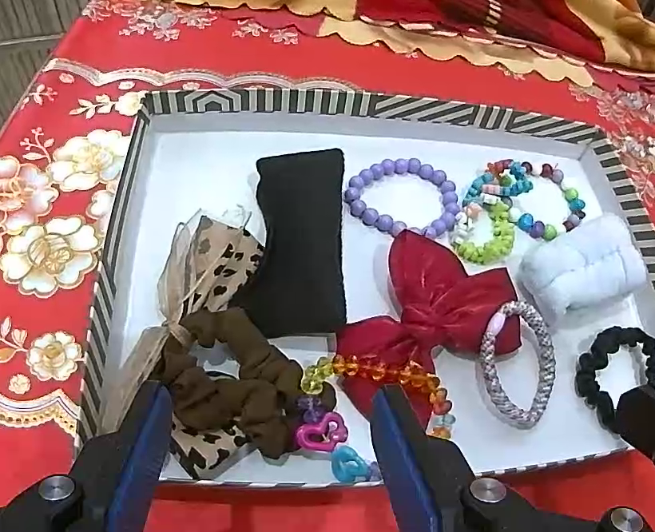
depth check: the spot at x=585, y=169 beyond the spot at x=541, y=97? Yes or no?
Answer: no
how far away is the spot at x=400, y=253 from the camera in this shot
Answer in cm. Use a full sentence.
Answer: The depth of the spot at x=400, y=253 is 25.5 centimeters.
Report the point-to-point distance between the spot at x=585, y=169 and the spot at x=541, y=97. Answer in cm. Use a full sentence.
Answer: The distance from the spot at x=585, y=169 to the spot at x=541, y=97 is 9.2 centimeters.
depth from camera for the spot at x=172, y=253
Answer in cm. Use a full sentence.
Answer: The distance between the lens and the spot at x=172, y=253 is 23.0 centimeters.
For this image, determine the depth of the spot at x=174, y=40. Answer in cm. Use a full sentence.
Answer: The spot at x=174, y=40 is at a depth of 37.9 centimeters.
